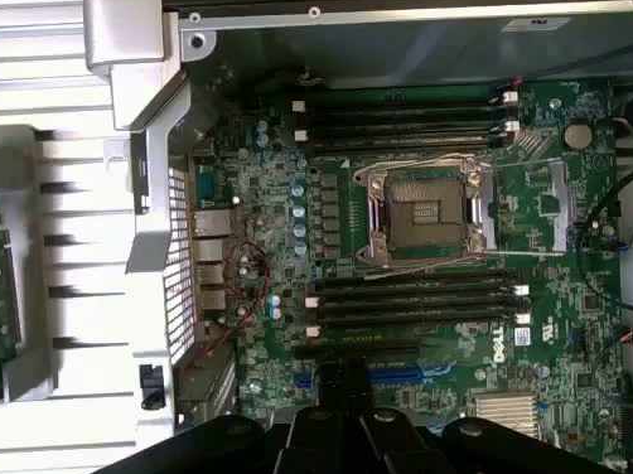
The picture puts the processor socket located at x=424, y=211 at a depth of 36 centimetres.
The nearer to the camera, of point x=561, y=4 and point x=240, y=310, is point x=561, y=4.
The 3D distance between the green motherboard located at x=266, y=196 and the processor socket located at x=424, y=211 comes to 11 centimetres.
